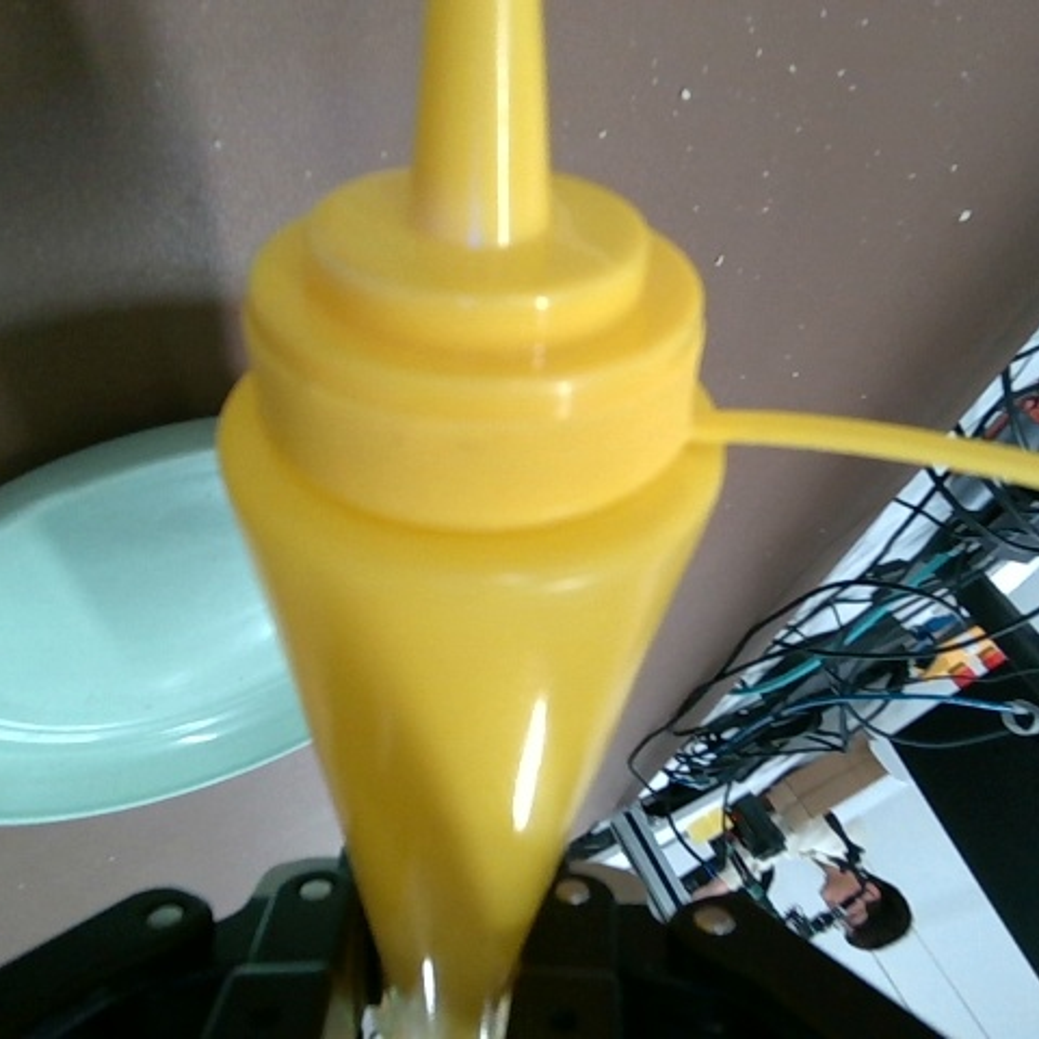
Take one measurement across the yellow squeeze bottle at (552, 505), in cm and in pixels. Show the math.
Real span: about 4.4 cm
Endpoints: (252, 545), (720, 483)
Apparent span = sqrt((720 - 252)^2 + (545 - 483)^2) = 472 px
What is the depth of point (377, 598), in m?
0.071
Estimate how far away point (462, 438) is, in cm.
6.7
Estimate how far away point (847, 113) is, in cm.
25.2
